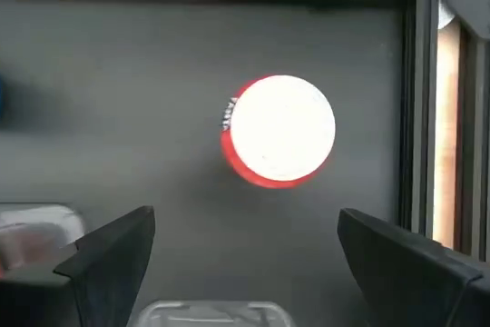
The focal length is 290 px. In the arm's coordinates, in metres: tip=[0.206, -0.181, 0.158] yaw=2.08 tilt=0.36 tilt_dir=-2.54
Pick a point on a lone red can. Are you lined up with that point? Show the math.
Lone red can: at (279, 130)
Where the gripper would land: (237, 184)
Offset right in the image ≈ 0.020 m
Offset up in the image ≈ 0.037 m
Image right, in the arm's axes = (cos(yaw), sin(yaw)) = (cos(2.08), sin(2.08)) = (-0.487, 0.873)
Image up, in the arm's axes = (-sin(yaw), cos(yaw)) = (-0.873, -0.487)
Move = offset right · image right + offset up · image up = 0.020 · (-0.487, 0.873) + 0.037 · (-0.873, -0.487) = (-0.042, -0.001) m
Goal = tip + move = (0.206, -0.181) + (-0.042, -0.001) = (0.164, -0.182) m
Distance to move = √((-0.042)² + (-0.001)²) = 0.042 m
Lined up (within 0.02 m)? 0.042 ≥ 0.02, so no
